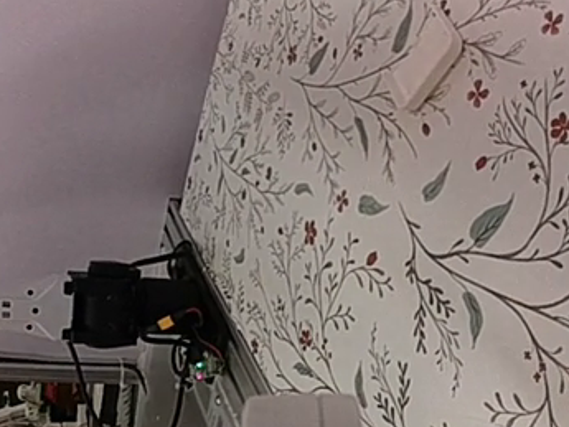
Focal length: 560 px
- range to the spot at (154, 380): 79.5 cm.
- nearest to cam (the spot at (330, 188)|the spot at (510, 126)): The spot at (510, 126).
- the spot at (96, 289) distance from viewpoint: 53.2 cm.
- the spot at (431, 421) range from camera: 26.7 cm.
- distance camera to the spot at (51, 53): 65.3 cm.
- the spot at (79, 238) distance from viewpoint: 76.6 cm.
